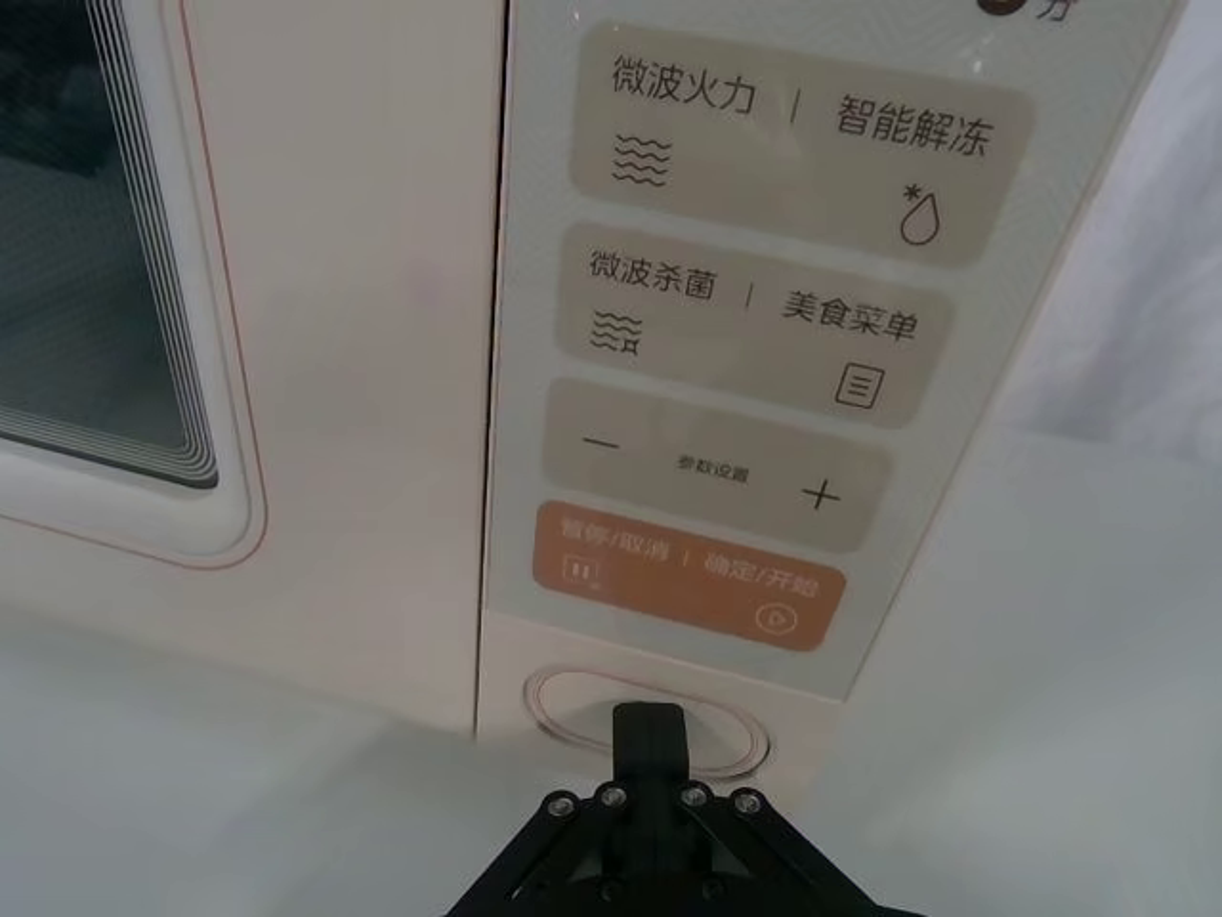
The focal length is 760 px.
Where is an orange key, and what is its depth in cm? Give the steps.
Location: (692, 579)
Edges: (536, 541), (833, 613)
Size in the image = √((833 − 536)² + (613 − 541)²) = 306 px
Physical size ≈ 5.8 cm
Distance = focal length × physical size ÷ size in the image = 760 × 5.8 ÷ 306 = 14.4 cm
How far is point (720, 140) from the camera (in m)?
0.101
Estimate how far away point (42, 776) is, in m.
0.183
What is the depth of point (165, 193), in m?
0.128
